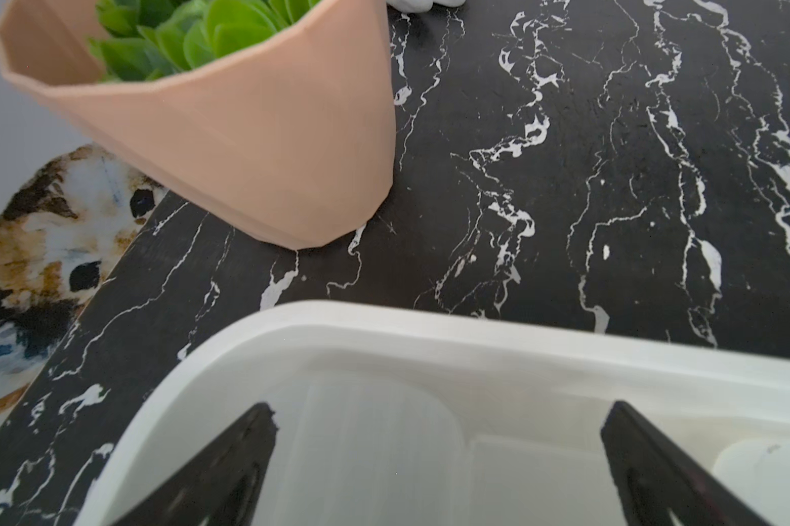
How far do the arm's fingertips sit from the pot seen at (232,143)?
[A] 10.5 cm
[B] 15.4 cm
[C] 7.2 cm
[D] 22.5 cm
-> [A] 10.5 cm
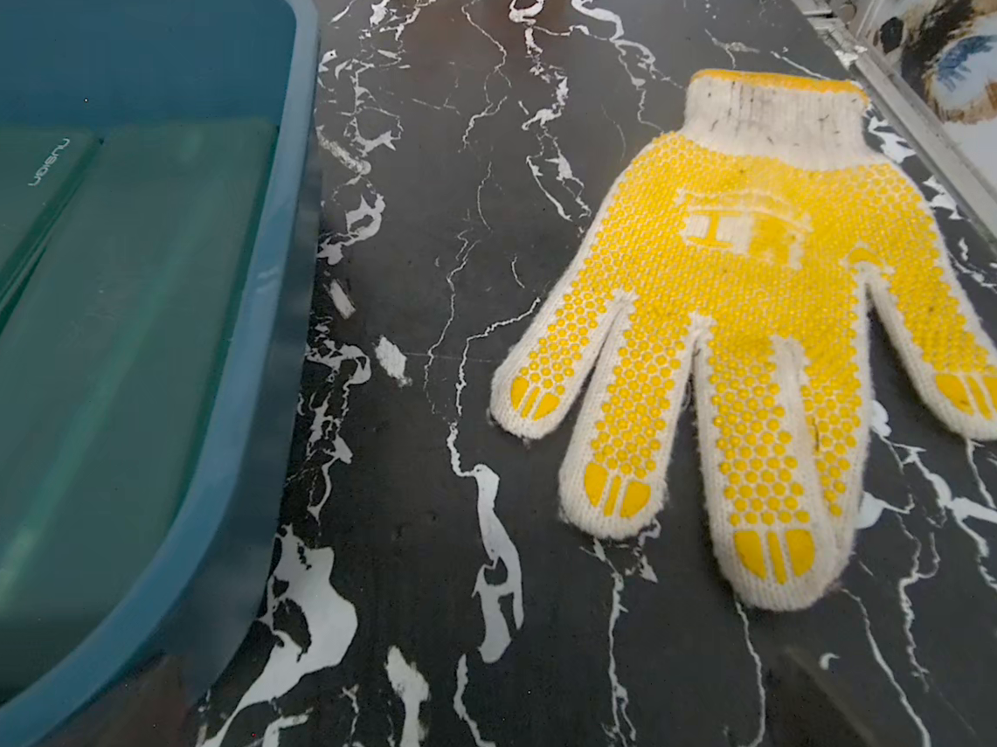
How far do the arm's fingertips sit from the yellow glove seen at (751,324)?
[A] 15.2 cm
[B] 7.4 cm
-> [A] 15.2 cm
